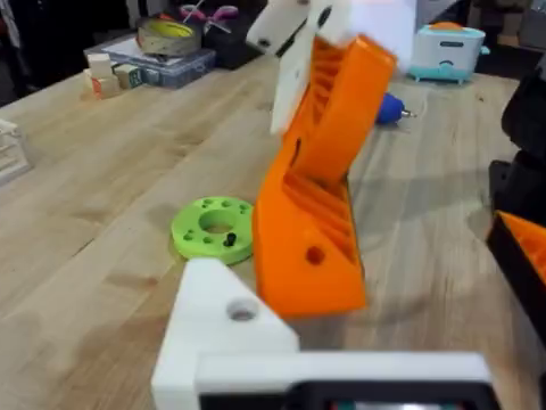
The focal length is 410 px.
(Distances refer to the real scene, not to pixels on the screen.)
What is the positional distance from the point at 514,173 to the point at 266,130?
1.085 ft

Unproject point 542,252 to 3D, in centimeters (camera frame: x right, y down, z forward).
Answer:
(10.7, 1.9, 15.8)

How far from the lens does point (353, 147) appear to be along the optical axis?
0.156 metres

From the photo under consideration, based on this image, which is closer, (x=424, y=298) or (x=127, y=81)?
(x=424, y=298)

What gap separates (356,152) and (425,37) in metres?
0.700

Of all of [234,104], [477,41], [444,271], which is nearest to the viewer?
[444,271]

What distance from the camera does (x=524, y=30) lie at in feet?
5.592

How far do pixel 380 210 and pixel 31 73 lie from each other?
256.7 centimetres

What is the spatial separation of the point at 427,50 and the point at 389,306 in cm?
58.1

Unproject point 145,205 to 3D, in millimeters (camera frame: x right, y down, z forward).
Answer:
(-138, 1, 459)

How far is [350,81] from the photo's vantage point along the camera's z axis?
0.149 m

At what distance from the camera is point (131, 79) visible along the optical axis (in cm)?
70.1

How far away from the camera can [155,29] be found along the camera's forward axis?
0.761m

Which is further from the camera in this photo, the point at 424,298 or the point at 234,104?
the point at 234,104

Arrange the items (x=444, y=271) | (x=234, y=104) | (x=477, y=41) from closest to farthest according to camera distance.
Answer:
(x=444, y=271), (x=234, y=104), (x=477, y=41)

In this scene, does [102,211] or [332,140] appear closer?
[332,140]

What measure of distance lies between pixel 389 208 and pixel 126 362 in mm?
308

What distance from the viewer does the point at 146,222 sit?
436 millimetres

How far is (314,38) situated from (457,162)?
43.9cm

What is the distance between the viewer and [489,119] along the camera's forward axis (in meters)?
0.670

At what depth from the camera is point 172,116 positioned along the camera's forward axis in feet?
2.078

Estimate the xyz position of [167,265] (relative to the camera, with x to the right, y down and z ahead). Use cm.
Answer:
(-9.6, 5.6, 38.8)

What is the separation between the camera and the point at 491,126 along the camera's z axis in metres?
0.646
